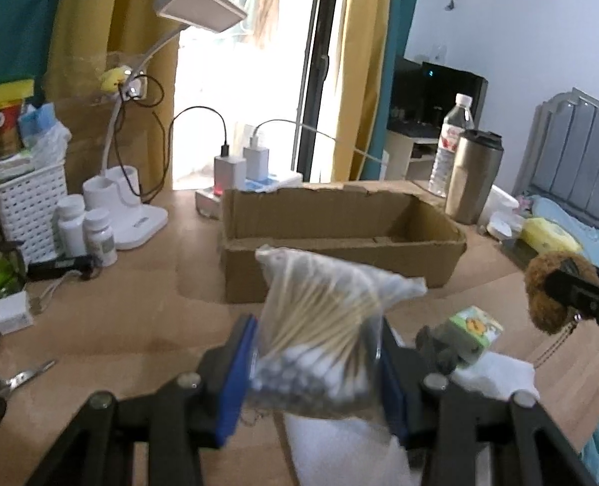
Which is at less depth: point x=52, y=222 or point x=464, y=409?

Point x=464, y=409

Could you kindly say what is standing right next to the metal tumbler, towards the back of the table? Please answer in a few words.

A clear plastic bottle

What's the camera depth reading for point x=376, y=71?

101.7 cm

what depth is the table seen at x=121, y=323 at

24.1 cm

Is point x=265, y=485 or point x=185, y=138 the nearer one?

Point x=265, y=485

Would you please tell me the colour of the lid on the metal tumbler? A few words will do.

Black

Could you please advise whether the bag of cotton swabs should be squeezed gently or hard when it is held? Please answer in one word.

Gently

